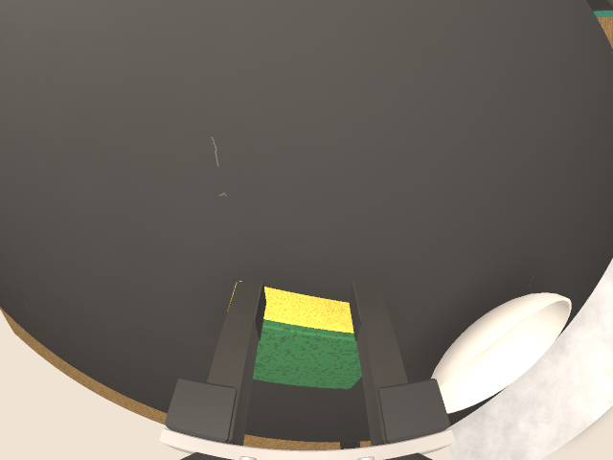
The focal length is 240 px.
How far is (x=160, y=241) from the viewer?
5.37 inches

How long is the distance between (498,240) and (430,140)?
101 millimetres

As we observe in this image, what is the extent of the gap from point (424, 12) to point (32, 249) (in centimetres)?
37.8

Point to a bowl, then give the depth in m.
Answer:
(503,353), 0.207 m

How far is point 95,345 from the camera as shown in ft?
0.655

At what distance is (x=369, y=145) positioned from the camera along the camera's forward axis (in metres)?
0.115

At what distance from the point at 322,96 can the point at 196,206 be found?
0.291 feet

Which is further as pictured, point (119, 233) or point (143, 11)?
point (119, 233)

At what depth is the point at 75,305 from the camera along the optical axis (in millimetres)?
168

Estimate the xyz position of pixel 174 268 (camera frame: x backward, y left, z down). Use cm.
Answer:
(-14.6, 8.8, 2.6)

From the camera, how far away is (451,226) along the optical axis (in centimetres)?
13.8

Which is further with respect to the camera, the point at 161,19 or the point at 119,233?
the point at 119,233

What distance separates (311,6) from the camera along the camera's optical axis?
82mm

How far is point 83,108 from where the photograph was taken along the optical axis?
9.3cm

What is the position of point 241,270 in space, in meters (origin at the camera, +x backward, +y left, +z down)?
(-0.147, 0.040, 0.025)

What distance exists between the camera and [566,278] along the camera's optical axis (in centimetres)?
17.9

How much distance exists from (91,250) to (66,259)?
48 mm

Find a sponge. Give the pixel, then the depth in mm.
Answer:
[306, 342], 130 mm
